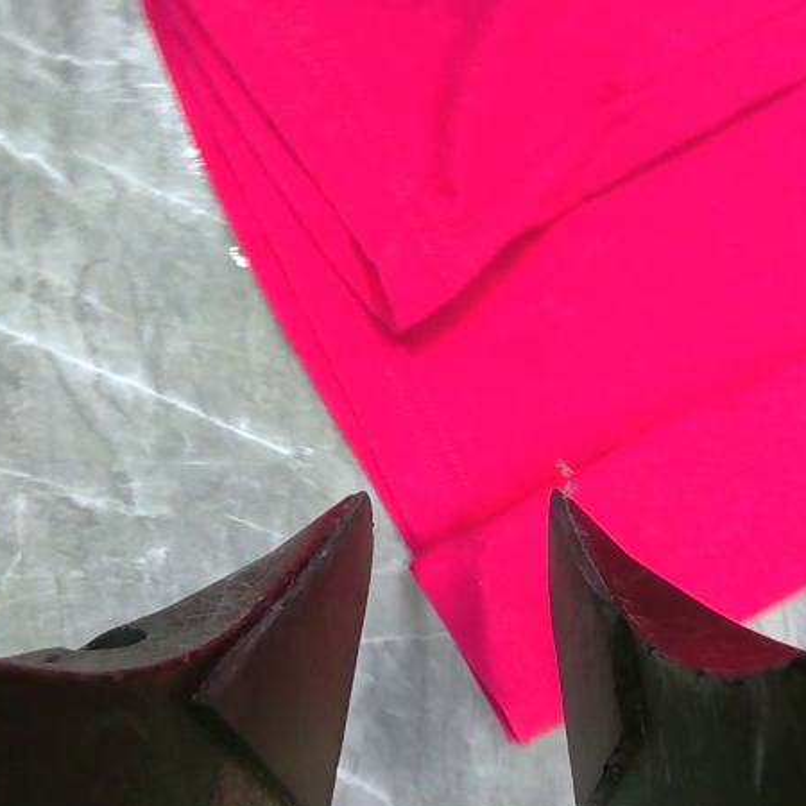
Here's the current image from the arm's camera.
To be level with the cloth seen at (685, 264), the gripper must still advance 9.0 centimeters.
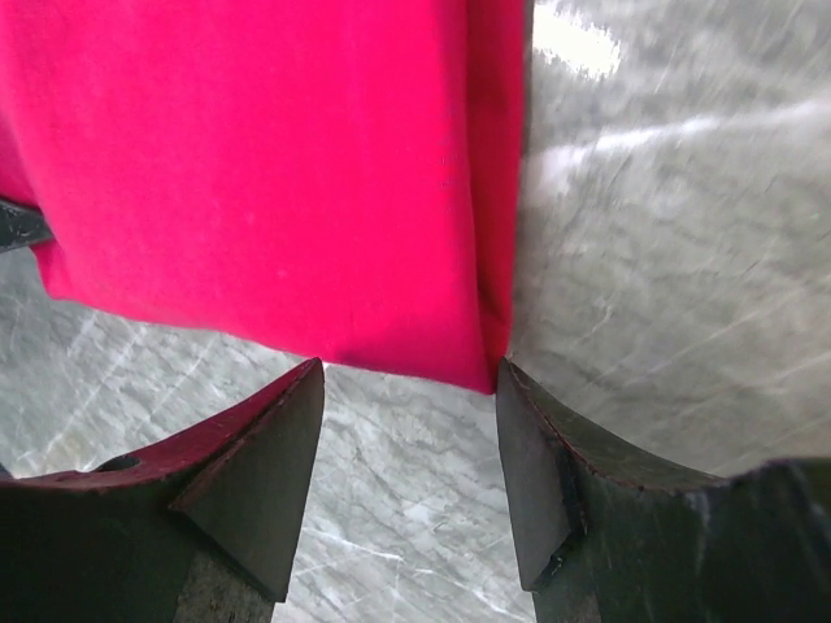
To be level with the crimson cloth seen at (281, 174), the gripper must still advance 5.0 centimeters.
